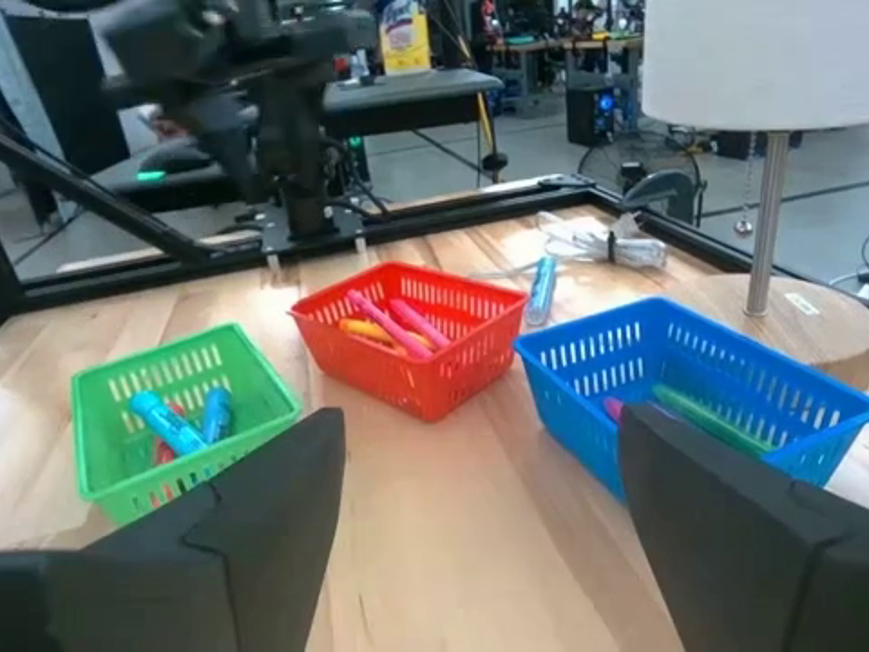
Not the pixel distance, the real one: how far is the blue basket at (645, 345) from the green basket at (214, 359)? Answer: 30.3 cm.
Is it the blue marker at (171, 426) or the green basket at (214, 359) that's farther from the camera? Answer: The green basket.
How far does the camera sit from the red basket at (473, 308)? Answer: 45.2 cm.
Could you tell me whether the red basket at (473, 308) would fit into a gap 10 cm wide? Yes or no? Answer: No.
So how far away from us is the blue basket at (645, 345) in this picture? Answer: 38.7 cm.
